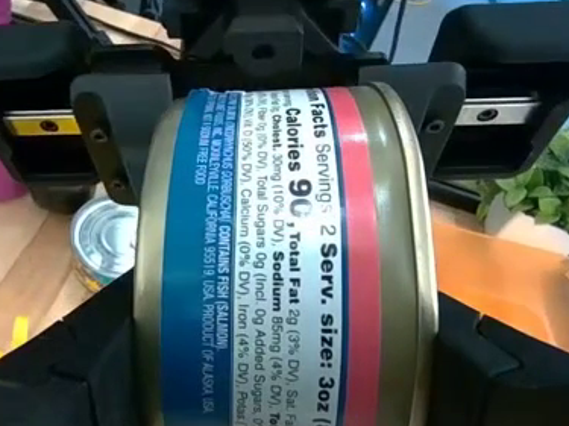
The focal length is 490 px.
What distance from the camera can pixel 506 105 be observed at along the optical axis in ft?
0.525

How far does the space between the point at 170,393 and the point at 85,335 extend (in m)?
0.017

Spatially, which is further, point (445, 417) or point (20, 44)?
point (20, 44)

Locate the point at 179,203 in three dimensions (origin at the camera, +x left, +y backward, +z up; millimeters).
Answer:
(16, -76, 1)

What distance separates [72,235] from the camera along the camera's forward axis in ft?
1.173

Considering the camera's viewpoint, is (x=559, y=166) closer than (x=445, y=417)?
No

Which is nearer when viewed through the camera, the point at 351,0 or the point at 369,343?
the point at 369,343

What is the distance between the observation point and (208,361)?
73 millimetres

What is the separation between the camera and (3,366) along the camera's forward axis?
58 millimetres

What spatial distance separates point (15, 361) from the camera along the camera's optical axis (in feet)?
0.194

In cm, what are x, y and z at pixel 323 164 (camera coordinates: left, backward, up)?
(-0.6, -7.9, 0.8)

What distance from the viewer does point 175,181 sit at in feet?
0.254

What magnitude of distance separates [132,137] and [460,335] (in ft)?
0.315

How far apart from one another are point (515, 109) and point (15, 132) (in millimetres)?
161

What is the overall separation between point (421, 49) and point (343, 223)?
3114 millimetres

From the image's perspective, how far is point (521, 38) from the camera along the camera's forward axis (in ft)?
0.450

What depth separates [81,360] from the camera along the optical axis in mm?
60

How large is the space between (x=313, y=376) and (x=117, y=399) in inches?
1.11

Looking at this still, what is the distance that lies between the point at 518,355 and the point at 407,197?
0.083 feet

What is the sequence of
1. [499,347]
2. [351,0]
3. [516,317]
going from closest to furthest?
[499,347], [351,0], [516,317]

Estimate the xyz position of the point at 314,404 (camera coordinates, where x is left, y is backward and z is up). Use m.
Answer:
(-0.004, -0.074, -0.028)

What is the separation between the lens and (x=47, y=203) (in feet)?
1.272

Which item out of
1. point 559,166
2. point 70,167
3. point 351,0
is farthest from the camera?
point 559,166
